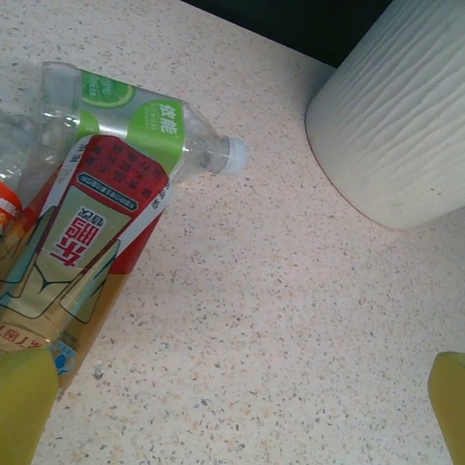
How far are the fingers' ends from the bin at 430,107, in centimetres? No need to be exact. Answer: About 33 centimetres from the bin at 430,107.
